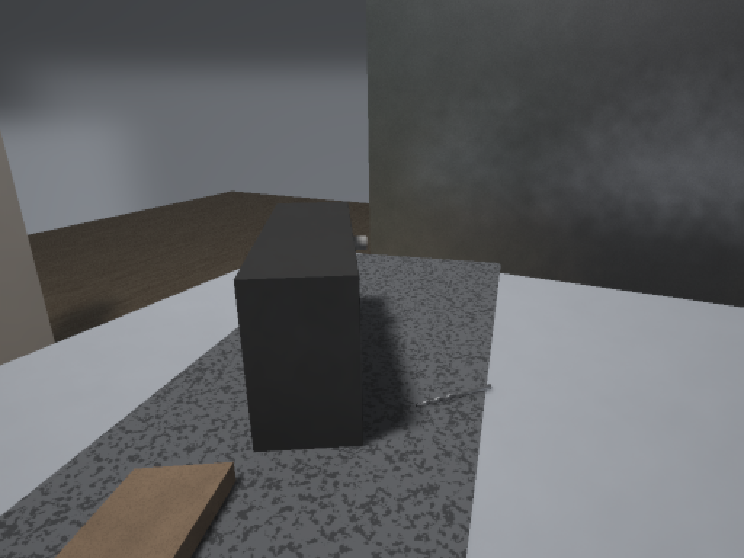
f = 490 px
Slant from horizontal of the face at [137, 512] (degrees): 12
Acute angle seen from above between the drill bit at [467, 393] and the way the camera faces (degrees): 68
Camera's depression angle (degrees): 20
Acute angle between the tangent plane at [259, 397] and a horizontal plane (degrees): 90
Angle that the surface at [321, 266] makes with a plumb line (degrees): 90
